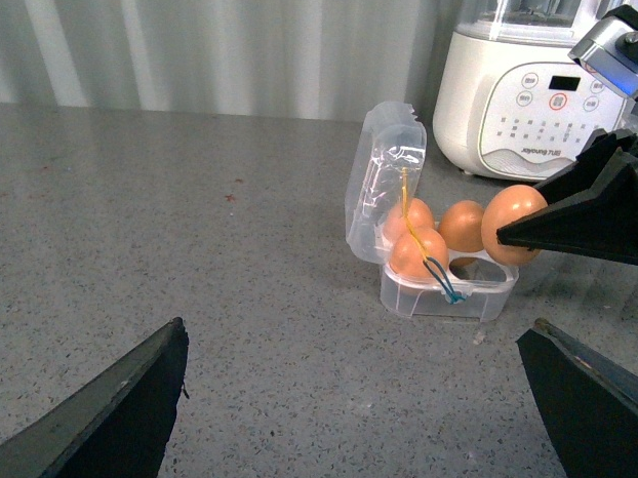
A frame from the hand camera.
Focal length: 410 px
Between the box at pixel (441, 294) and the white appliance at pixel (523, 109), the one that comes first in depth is the box.
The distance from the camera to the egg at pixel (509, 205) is 26.4 cm.
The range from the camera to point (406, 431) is 22.7 cm.
